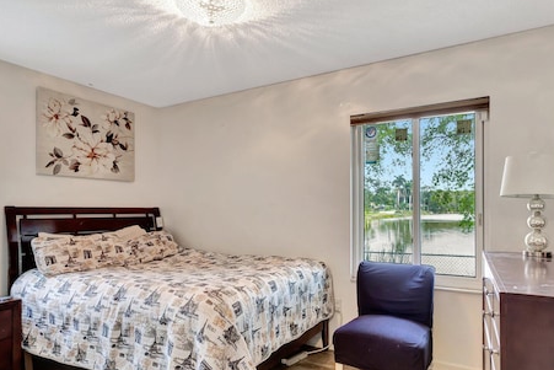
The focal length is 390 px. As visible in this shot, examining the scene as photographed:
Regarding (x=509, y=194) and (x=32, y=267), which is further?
(x=32, y=267)

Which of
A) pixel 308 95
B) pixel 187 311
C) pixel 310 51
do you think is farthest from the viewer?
pixel 308 95

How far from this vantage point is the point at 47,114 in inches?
132

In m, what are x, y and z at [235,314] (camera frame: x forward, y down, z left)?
(2.08, 0.72, 0.23)

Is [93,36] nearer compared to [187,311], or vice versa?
[187,311]

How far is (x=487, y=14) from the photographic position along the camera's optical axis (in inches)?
97.3

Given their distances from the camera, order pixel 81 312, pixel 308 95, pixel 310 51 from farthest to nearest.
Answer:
pixel 308 95
pixel 310 51
pixel 81 312

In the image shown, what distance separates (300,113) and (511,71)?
1649 millimetres

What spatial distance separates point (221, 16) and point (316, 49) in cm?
90

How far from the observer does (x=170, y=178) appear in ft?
14.4

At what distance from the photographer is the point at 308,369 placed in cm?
290

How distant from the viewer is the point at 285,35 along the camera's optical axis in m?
2.72

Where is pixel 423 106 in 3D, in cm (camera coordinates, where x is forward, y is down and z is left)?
(302, -60, -112)

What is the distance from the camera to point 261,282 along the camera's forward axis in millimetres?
2508

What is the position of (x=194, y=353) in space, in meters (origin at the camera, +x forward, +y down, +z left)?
(1.95, 0.88, 0.43)

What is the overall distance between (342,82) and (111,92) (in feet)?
7.48

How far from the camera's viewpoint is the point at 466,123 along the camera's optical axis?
295 cm

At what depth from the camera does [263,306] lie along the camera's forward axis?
2397 mm

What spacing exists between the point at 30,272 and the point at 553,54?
405 cm

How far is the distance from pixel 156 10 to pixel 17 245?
84.2 inches

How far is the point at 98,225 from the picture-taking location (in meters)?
3.63

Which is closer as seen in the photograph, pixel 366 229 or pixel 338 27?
pixel 338 27

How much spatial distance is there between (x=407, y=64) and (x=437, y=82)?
0.95 feet
